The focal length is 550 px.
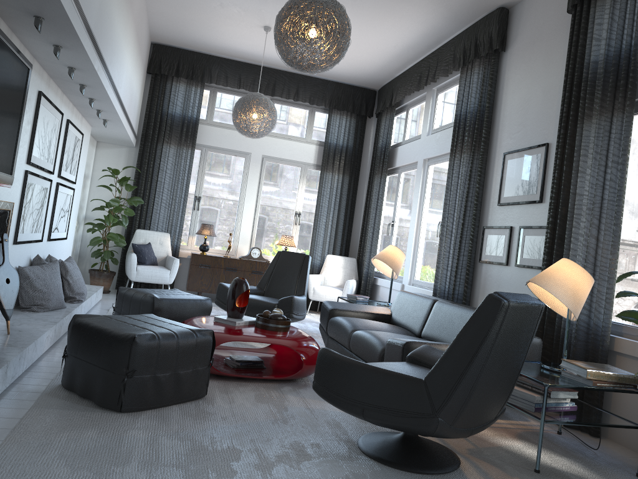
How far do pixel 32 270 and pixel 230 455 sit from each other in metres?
2.57

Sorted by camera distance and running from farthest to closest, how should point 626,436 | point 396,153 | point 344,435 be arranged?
point 396,153 > point 626,436 > point 344,435

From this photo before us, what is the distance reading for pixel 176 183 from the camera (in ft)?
24.1

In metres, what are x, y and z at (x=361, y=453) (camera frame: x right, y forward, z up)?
(0.19, 2.47, -1.06)

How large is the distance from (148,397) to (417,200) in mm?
4404

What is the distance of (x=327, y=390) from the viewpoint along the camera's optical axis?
2432mm

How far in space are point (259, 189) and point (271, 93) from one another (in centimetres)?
135

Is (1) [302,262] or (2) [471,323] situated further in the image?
(1) [302,262]

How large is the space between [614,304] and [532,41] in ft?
7.72

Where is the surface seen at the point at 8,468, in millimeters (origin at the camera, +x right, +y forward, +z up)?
(-1069, 1900, -862)

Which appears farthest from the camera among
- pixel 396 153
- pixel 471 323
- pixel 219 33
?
pixel 396 153

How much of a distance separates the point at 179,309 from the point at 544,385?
2715mm

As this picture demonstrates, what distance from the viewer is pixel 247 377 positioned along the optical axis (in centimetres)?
341

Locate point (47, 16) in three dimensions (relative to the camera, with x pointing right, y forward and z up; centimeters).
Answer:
(-140, 285, 104)

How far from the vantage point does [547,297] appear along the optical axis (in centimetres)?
321

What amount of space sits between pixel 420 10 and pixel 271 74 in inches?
112

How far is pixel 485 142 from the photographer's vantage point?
5.04m

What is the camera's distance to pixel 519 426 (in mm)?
3288

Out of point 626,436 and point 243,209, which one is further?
point 243,209

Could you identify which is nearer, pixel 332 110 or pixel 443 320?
pixel 443 320

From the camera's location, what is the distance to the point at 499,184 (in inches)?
189

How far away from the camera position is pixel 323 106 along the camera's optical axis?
26.4 feet

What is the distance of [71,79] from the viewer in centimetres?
411
